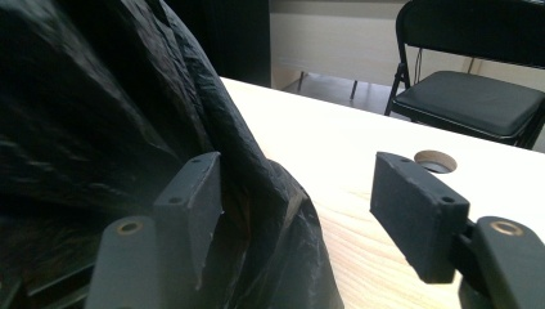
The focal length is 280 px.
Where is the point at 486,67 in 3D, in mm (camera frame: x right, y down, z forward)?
(939, -379, 1214)

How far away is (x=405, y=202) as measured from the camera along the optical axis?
0.08m

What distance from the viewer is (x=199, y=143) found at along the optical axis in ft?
0.41

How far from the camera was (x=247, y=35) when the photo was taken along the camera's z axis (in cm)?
144.4

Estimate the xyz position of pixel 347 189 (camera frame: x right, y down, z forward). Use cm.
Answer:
(9.1, 4.3, 33.5)

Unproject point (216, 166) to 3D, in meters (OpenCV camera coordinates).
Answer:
(-0.019, 0.004, 0.094)

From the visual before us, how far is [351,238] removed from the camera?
0.28m

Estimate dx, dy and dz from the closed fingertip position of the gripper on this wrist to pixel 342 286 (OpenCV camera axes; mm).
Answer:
(52, 108, 129)

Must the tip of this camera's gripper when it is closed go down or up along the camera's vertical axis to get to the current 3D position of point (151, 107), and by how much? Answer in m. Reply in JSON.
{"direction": "up", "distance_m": 0.025}

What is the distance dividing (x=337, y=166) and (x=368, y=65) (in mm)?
1408

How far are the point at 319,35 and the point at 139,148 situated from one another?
5.746ft

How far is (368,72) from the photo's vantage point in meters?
1.62

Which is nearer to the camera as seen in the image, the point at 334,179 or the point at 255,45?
the point at 334,179

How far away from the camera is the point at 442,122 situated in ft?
2.99

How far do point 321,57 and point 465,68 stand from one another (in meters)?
0.78

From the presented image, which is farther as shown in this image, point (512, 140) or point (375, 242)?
point (512, 140)

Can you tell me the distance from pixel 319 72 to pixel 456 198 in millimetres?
1850

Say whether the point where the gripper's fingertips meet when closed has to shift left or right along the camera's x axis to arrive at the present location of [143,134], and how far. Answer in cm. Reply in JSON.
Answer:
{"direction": "left", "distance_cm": 5.8}

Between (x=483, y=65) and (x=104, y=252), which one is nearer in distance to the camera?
(x=104, y=252)

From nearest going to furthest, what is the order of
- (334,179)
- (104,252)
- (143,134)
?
(104,252), (143,134), (334,179)

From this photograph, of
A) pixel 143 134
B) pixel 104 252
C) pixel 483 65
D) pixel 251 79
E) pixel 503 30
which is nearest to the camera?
pixel 104 252

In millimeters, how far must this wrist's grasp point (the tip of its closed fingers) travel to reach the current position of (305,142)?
318

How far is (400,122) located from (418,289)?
0.28m

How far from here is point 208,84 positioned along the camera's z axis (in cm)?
13.5

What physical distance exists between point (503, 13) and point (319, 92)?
4.632ft

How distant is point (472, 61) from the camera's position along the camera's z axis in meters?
1.24

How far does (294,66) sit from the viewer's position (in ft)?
6.25
